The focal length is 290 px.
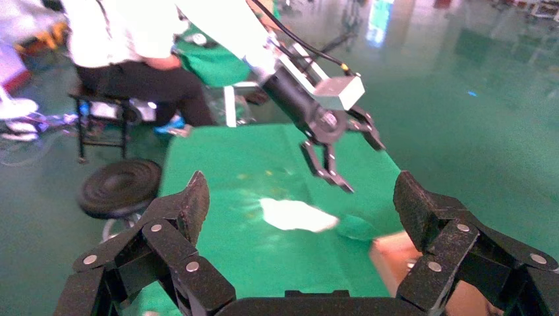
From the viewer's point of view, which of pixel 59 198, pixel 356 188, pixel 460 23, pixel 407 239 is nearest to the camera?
pixel 407 239

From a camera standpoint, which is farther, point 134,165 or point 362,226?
point 134,165

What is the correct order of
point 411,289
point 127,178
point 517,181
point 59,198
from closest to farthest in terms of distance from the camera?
point 411,289 < point 127,178 < point 59,198 < point 517,181

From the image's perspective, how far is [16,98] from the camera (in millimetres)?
2366

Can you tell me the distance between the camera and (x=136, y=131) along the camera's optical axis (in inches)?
85.34

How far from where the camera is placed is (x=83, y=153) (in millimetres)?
1821

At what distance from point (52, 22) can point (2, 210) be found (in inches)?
106.98

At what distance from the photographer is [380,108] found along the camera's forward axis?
8.239 ft

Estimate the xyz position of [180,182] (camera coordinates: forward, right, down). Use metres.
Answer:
(0.680, -0.238, 0.049)

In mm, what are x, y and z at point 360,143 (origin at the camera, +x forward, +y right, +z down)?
(846, 234, -53)

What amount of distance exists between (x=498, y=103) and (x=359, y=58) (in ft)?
4.874

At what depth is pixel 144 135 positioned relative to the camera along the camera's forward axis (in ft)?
6.994

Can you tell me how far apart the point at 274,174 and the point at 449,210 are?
61.3 centimetres

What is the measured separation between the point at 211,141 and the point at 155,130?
154.5cm

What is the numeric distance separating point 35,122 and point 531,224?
3.258m

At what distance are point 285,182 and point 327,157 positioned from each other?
0.227 m

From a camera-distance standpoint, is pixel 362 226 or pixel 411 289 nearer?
pixel 411 289

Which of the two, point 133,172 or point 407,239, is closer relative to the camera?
point 407,239

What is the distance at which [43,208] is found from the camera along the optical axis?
154.5cm

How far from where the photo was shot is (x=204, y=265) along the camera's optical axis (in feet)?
0.269

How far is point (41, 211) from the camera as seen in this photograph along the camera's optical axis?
1.529m

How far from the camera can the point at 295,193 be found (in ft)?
2.193

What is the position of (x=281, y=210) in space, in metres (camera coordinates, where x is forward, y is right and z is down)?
(0.626, 0.001, 0.107)
